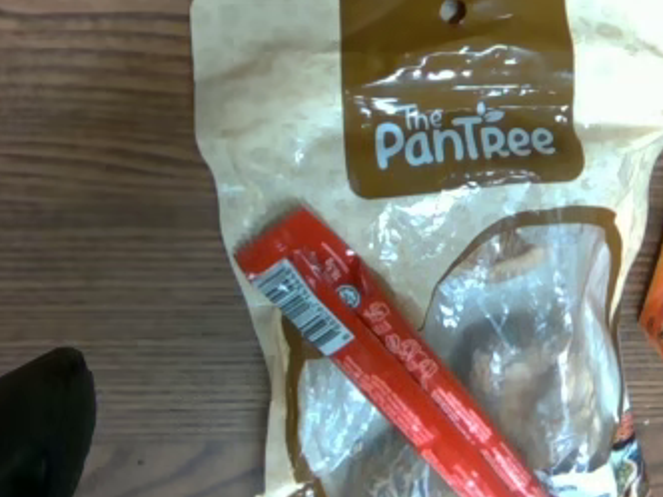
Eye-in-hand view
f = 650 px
(1) Sideways distance, fingertips to the tan PanTree snack pouch seen at (454, 112)?
Solution: 0.8 cm to the right.
(2) How far in front of the end effector tip, along its axis, is the tan PanTree snack pouch seen at (454, 112)?
Options: 6.1 cm | 1.9 cm | 3.4 cm | 10.9 cm
Solution: 10.9 cm
